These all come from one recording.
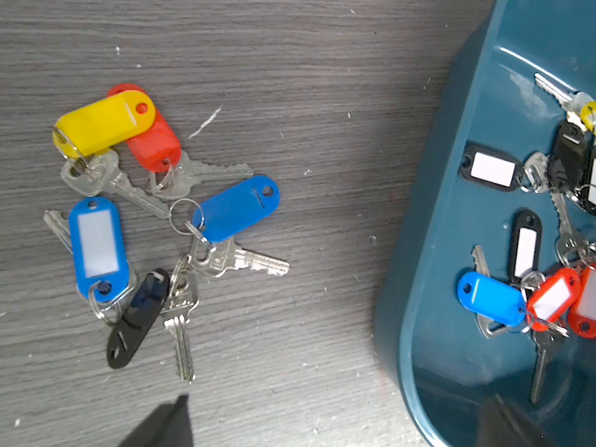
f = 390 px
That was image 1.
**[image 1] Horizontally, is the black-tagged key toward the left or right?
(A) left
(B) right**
(A)

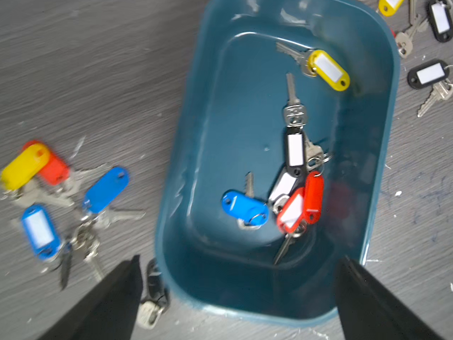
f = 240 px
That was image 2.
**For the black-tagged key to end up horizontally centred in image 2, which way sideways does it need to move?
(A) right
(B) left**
(B)

